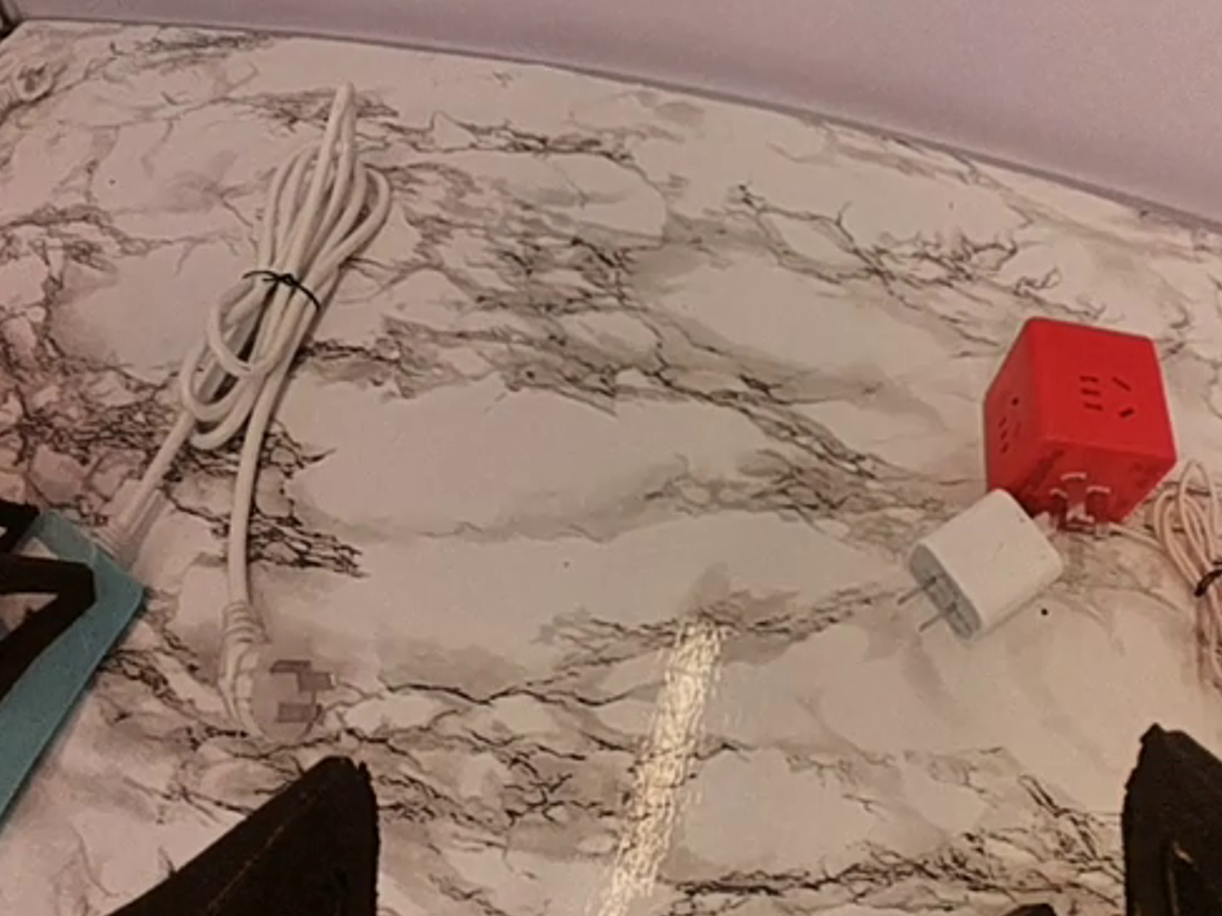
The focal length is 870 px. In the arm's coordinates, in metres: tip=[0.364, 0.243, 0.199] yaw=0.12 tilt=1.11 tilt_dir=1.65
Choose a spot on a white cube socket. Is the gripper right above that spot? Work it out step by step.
White cube socket: at (982, 563)
Spot straight below the gripper: (687, 894)
Error right in the image ≈ 0.103 m
Error up in the image ≈ 0.110 m
Image right, in the arm's axes = (cos(yaw), sin(yaw)) = (cos(0.12), sin(0.12)) = (0.993, 0.120)
Image up, in the arm's axes = (-sin(yaw), cos(yaw)) = (-0.120, 0.993)
Move = error right × image right + error up × image up = 0.103 × (0.993, 0.120) + 0.110 × (-0.120, 0.993) = (0.089, 0.122) m
Goal = tip + move = (0.364, 0.243) + (0.089, 0.122) = (0.453, 0.365) m
Distance to move = √(0.089² + 0.122²) = 0.151 m
Lined up (within 0.02 m)? 0.151 ≥ 0.02, so no
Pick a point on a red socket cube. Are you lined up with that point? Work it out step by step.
Red socket cube: at (1075, 405)
Spot straight below the gripper: (687, 894)
Error right in the image ≈ 0.137 m
Error up in the image ≈ 0.159 m
Image right, in the arm's axes = (cos(yaw), sin(yaw)) = (cos(0.12), sin(0.12)) = (0.993, 0.120)
Image up, in the arm's axes = (-sin(yaw), cos(yaw)) = (-0.120, 0.993)
Move = error right × image right + error up × image up = 0.137 × (0.993, 0.120) + 0.159 × (-0.120, 0.993) = (0.117, 0.174) m
Goal = tip + move = (0.364, 0.243) + (0.117, 0.174) = (0.481, 0.417) m
Distance to move = √(0.117² + 0.174²) = 0.210 m
Lined up (within 0.02 m)? 0.210 ≥ 0.02, so no
